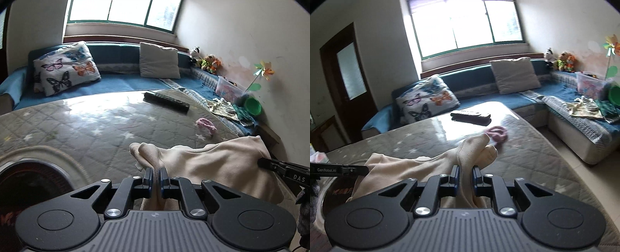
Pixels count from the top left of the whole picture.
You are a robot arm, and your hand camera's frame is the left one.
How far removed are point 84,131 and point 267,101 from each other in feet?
6.155

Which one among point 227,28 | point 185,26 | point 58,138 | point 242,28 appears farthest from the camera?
point 185,26

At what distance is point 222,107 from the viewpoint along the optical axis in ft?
4.488

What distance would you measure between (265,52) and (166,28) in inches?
75.87

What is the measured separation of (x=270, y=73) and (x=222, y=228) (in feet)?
5.937

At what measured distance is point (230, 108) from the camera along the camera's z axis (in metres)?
1.343

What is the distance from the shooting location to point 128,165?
10.06 inches

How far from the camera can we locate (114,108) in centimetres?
38.7

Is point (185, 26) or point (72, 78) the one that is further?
point (185, 26)

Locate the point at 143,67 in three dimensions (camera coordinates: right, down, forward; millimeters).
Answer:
(-154, -845, 1631)

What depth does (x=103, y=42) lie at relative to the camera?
143.7 centimetres

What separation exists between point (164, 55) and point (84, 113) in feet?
5.476

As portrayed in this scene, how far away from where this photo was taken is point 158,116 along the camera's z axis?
1.334ft

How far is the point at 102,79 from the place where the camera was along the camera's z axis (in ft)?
4.392

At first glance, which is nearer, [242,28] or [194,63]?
[242,28]

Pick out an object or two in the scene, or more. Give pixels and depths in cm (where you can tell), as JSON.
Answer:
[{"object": "pink hair tie", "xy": [204, 124]}, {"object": "quilted grey table", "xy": [92, 124], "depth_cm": 31.6}, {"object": "cream garment", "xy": [217, 164]}, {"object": "black remote", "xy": [166, 100], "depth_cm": 46.8}, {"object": "pale ring", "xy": [35, 166]}]

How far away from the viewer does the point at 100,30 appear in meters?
1.635

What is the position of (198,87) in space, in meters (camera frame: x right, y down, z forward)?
(0.540, -0.631, 1.727)
